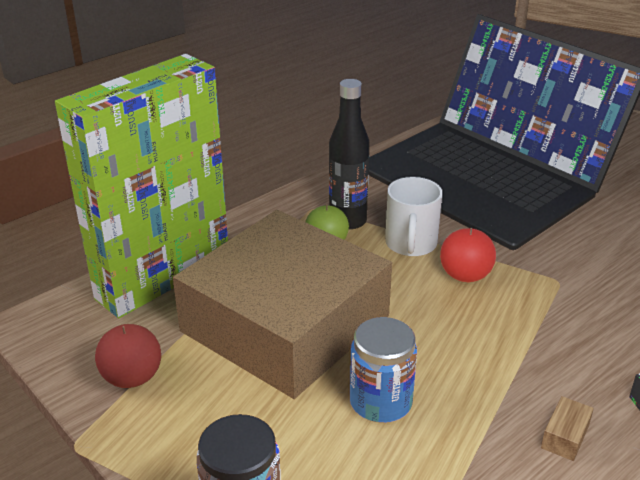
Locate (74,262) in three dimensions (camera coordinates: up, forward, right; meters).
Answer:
(-0.066, 2.500, -0.722)

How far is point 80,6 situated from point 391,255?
2719 mm

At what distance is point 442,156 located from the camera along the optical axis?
1472mm

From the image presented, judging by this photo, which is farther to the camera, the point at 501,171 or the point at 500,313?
the point at 501,171

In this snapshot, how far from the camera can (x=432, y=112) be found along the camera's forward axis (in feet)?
10.780

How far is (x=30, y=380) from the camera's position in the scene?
1.048 metres

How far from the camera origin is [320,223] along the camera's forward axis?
48.60 inches

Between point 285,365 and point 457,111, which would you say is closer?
point 285,365

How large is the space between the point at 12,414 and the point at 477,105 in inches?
51.09

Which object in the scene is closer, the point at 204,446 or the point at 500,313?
the point at 204,446

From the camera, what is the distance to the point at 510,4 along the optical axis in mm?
4250

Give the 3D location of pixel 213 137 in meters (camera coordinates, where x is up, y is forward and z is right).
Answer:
(0.136, 1.129, -0.141)

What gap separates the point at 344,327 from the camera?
1054mm

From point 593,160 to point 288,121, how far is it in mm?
1955

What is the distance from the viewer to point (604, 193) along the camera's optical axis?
1398 millimetres

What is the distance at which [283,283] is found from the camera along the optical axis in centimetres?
105.5

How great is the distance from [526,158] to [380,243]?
13.80 inches
